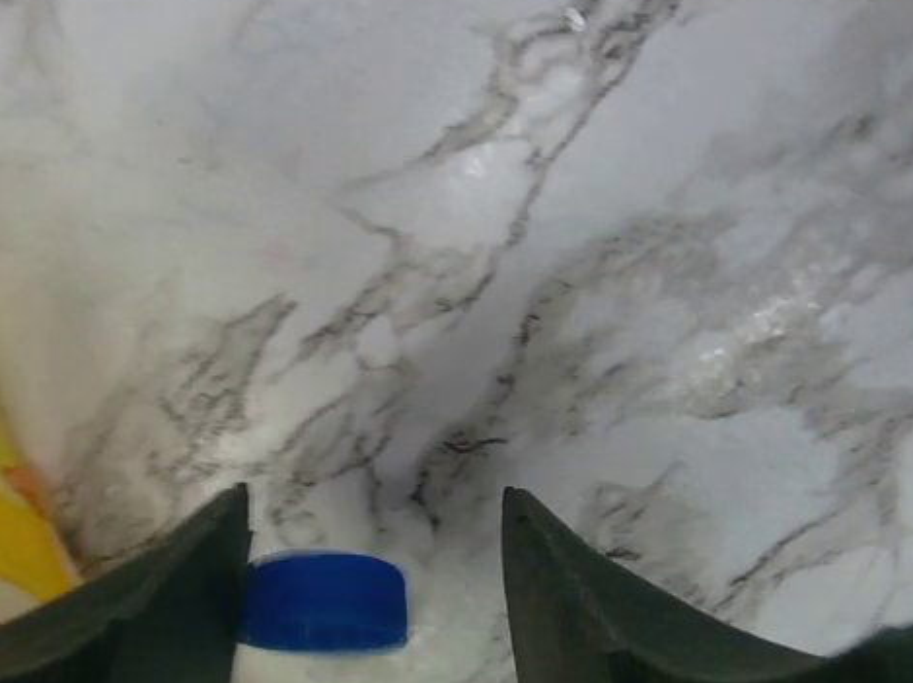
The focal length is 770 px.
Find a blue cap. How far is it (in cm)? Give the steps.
Location: (314, 600)
Edge pixels: (324, 551), (324, 652)
Apparent size = 652 − 551 = 101 px
Actual size ≈ 1.8 cm
Depth = focal length × actual size ÷ apparent size = 770 × 1.8 ÷ 101 = 13.7 cm
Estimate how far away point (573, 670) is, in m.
0.089
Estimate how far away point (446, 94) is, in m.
0.151
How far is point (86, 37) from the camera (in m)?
0.158
